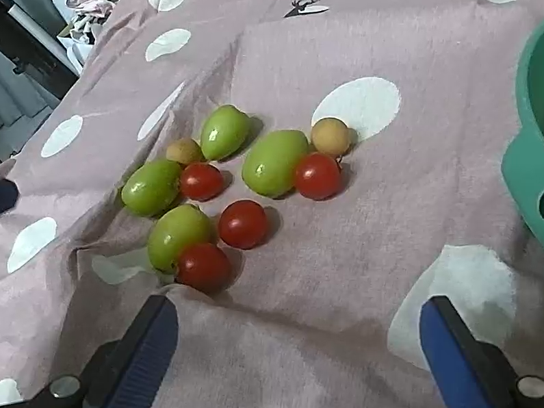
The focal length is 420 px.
the red tomato, width
Give it in inches.
Answer: 1.2
Report the point-to-point distance between the red tomato seen at [242, 224] and the polka-dot cloth seen at [301, 405]. Give it in inches.
Answer: 4.6
So which is further, the polka-dot cloth or the red tomato?
Answer: red tomato
